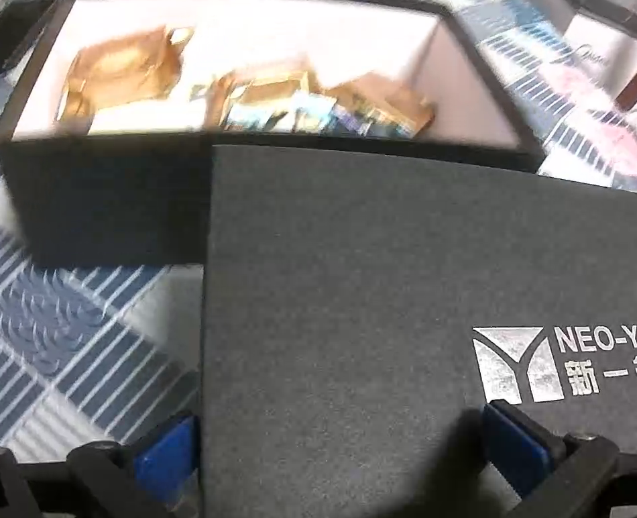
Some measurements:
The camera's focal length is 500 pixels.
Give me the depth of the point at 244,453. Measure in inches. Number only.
5.2
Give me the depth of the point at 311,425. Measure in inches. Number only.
5.5
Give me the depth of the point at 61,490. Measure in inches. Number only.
3.2
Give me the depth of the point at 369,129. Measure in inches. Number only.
13.3
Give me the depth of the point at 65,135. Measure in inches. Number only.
8.6
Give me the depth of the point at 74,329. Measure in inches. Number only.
11.3
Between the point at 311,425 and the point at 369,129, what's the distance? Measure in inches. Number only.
9.7
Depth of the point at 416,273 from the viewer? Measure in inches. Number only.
6.9
